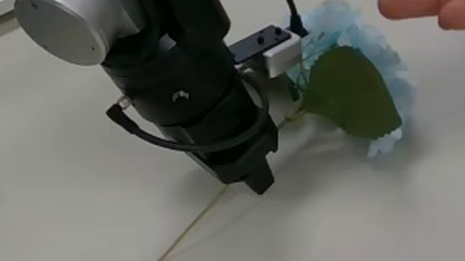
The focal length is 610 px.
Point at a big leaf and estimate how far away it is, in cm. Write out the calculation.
Location: (348, 90)
Opposite edges: (311, 68), (401, 119)
Apparent span = sqrt((401 - 311)^2 + (119 - 68)^2) = 103 px
Actual span ≈ 9.0 cm
Depth = focal length * actual span / apparent span = 610 * 9.0 / 103 = 53.3 cm
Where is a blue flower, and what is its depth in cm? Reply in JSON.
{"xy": [325, 28], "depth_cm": 56.7}
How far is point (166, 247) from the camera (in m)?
0.532
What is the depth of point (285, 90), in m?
0.631
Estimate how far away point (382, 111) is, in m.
0.500
